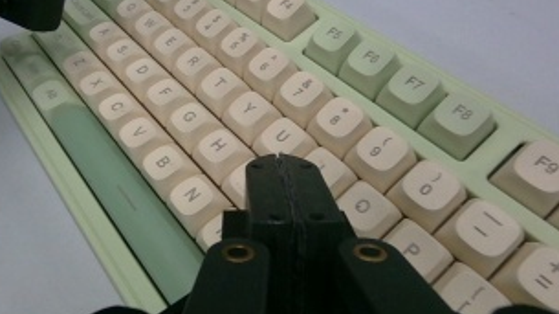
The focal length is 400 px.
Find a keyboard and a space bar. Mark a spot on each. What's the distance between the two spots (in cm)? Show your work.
Keyboard: pixel (202, 70), depth ≈ 16.9 cm
Space bar: pixel (164, 248), depth ≈ 13.2 cm
Gap in the image plane ≈ 6.8 cm
Depth gap = 16.9 - 13.2 = 3.7 cm
Straight-line distance = sqrt(gap in the image plane^2 + depth gap^2) = sqrt(6.8^2 + 3.7^2) = 7.7 cm
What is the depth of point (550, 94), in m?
0.173
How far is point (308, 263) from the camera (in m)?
0.074
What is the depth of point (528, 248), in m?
0.110
